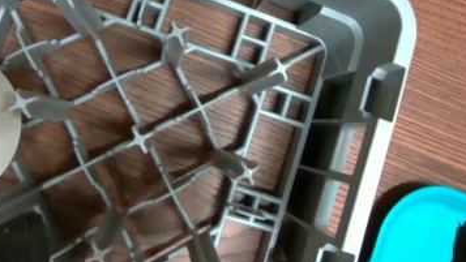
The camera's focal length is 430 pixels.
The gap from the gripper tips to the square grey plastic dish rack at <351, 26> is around 18.5 centimetres.
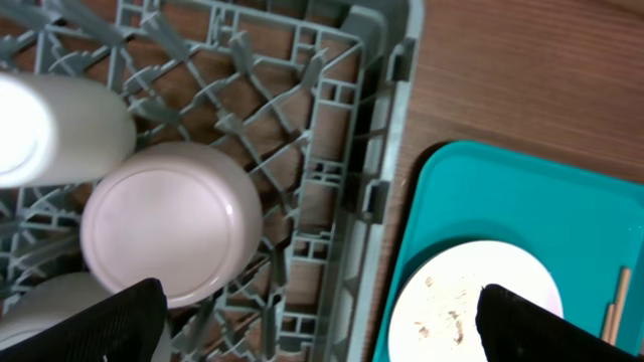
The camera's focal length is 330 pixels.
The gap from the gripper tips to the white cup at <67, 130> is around 16.6 centimetres.
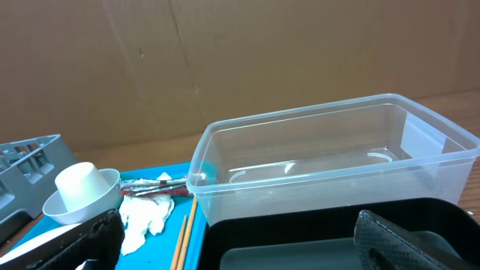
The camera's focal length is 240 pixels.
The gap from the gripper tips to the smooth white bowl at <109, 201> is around 36.7 centimetres.
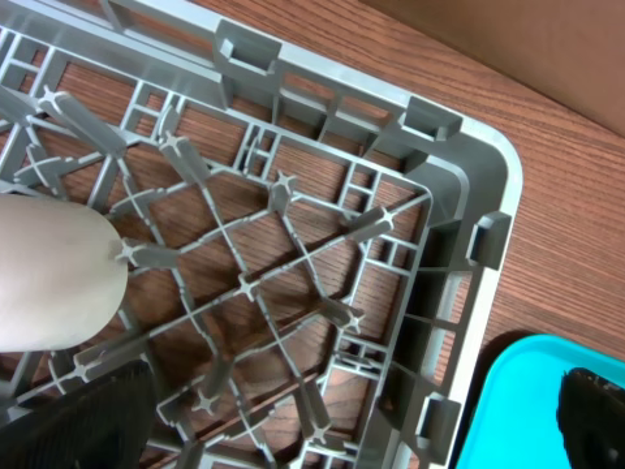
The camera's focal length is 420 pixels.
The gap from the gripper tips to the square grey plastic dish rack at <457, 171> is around 18.4 centimetres.
